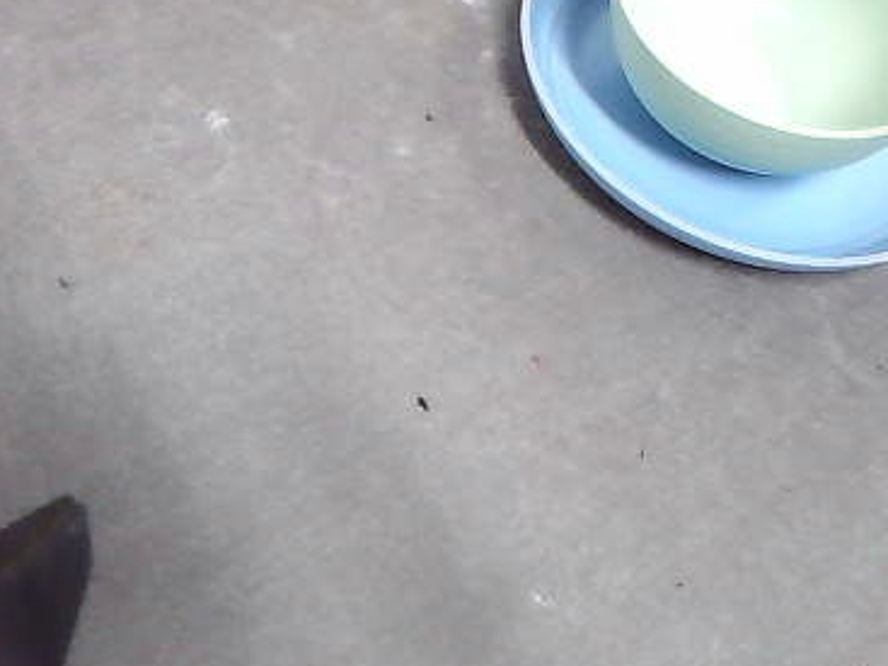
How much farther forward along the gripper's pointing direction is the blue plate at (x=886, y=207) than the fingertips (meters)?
about 0.308 meters
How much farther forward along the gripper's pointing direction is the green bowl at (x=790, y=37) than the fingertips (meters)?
about 0.384 meters
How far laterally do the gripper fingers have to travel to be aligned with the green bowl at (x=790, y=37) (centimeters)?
right by 12.7 centimeters
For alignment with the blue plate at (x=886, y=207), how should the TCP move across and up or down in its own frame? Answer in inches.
right by 6.0 inches, down by 2.4 inches
